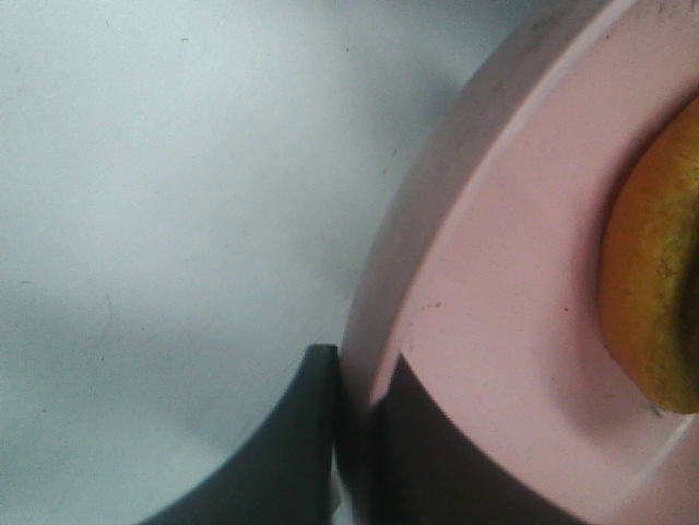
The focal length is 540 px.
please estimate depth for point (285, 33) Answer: 21.4 cm
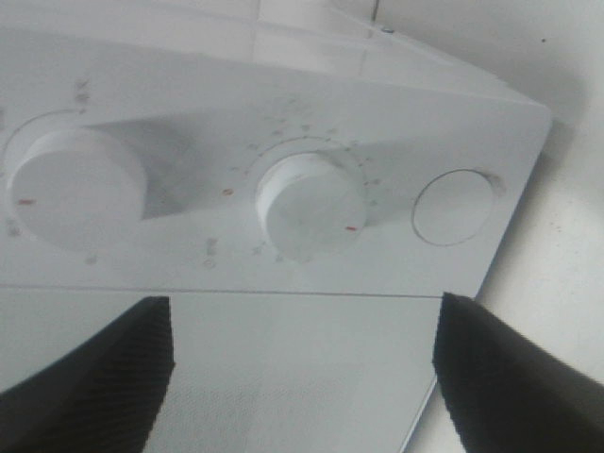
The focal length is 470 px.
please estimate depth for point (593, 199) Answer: 18.5 cm
